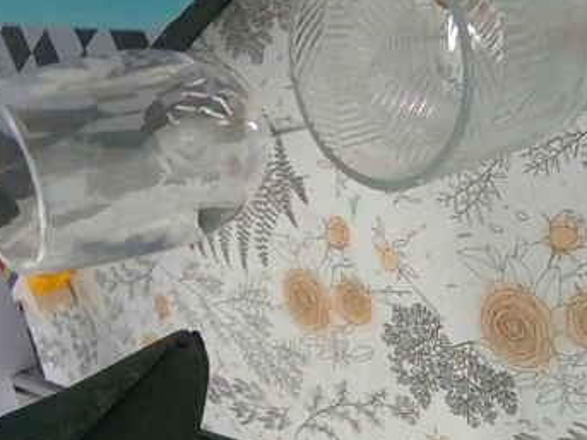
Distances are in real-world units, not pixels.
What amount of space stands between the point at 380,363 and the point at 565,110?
0.708 ft

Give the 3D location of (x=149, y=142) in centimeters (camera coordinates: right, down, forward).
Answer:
(-4.4, -2.4, 24.8)

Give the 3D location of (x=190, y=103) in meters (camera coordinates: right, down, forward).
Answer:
(-0.033, -0.039, 0.259)

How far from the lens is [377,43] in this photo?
0.200 meters

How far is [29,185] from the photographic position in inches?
9.39

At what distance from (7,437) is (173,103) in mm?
172

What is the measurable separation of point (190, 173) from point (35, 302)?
0.570 meters

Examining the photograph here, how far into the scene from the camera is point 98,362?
0.698 meters

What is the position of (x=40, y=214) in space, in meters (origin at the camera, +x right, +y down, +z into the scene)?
(-0.072, -0.001, 0.230)

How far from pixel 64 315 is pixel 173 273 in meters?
0.229

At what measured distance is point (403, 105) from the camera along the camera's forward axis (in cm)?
19.9

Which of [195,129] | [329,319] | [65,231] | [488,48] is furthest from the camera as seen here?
[329,319]

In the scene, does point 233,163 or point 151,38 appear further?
point 151,38

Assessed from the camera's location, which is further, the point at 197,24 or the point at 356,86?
the point at 197,24

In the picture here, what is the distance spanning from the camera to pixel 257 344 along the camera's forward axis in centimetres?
49.2

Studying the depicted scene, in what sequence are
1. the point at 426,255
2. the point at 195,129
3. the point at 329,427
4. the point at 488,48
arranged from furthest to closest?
the point at 329,427, the point at 426,255, the point at 195,129, the point at 488,48

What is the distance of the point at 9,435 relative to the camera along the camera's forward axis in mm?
97

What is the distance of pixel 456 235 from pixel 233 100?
0.417 feet

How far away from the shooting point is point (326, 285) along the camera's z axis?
42.2 cm

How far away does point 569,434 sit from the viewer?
0.316 metres

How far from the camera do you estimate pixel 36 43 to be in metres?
0.562

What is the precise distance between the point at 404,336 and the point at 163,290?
9.50 inches

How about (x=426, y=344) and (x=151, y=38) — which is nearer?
(x=426, y=344)
